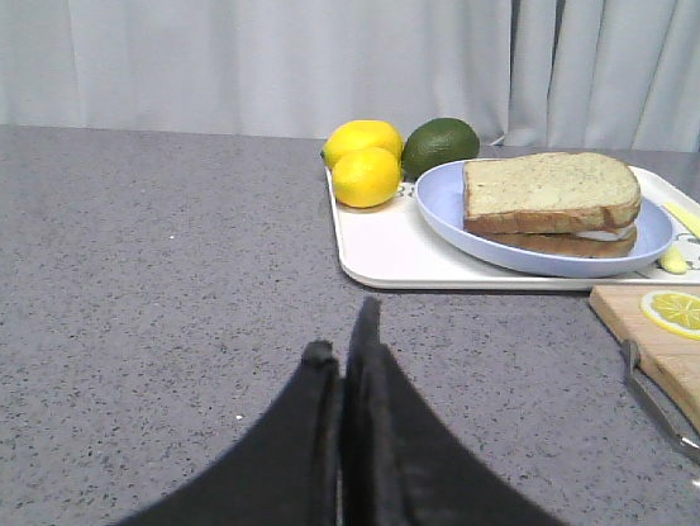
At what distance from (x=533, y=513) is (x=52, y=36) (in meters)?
0.762

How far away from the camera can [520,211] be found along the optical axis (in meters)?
0.498

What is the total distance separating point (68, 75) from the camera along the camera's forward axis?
2.327 feet

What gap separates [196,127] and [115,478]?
0.531 metres

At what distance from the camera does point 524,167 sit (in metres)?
0.560

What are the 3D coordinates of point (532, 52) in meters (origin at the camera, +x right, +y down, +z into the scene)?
(0.221, -0.254, 0.747)

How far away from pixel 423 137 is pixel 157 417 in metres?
0.411

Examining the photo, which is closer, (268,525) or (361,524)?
(268,525)

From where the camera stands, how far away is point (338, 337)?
41.5 centimetres

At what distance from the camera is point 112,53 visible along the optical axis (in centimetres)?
70.3

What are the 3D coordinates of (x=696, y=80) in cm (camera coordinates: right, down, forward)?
(44.7, -23.5, 79.7)

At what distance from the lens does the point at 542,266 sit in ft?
1.549

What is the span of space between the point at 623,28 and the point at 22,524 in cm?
78.1

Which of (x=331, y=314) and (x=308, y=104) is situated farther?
(x=308, y=104)

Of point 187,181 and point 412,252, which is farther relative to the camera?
point 187,181

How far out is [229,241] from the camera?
1.715ft

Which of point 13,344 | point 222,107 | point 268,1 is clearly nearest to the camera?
point 13,344

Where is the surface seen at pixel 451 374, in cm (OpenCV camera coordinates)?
(6.3, 7.0, 39.0)

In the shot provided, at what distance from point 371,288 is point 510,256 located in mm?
109

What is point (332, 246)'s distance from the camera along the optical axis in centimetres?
52.9

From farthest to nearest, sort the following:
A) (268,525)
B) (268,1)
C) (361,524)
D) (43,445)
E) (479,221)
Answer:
1. (268,1)
2. (479,221)
3. (43,445)
4. (361,524)
5. (268,525)

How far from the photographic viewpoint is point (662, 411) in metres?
0.365

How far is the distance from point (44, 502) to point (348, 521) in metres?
0.252
